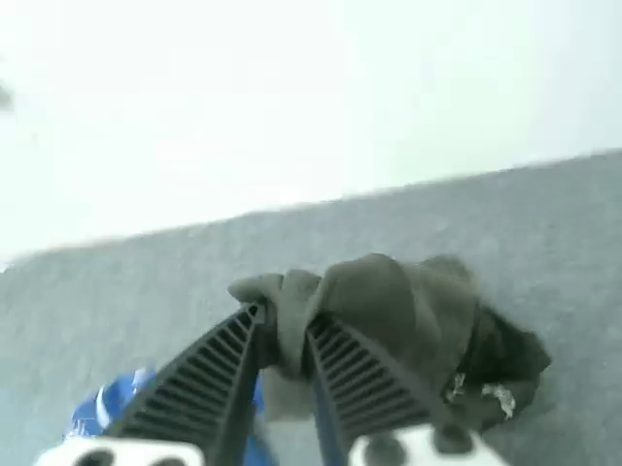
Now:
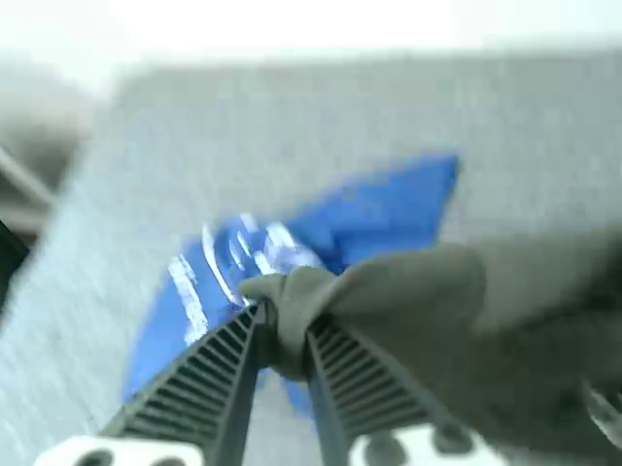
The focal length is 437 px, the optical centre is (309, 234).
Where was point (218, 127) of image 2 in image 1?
[101, 296]
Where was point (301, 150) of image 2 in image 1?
[179, 304]
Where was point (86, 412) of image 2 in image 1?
out of view
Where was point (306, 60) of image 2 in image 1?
[177, 227]
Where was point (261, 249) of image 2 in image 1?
hidden
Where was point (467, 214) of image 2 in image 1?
hidden
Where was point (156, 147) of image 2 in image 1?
[42, 324]
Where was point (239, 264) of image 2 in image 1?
hidden
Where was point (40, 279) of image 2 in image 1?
out of view
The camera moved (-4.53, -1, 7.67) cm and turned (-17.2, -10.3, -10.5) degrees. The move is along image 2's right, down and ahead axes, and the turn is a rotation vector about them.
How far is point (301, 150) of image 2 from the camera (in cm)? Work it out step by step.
In image 1: (179, 304)
Lens distortion: small
Corrected for the turn = (179, 304) rotated by (17.2, 10.3, 10.5) degrees = (263, 155)
Parallax in x = 263 - 301 = -38 px
Pixels from centre = 263 - 309 = -46 px
Depth = (focal length * move right - pixels from centre * move ahead) / parallax = (437 * (-4.53) - (-46) * 7.67) / (-38) = (-1979.61 - (-352.82)) / (-38) = -1626.79 / (-38) = 42.8 cm
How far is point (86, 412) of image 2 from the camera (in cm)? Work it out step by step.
In image 1: out of view, so can't triangulate
Estimated depth: about 37.5 cm
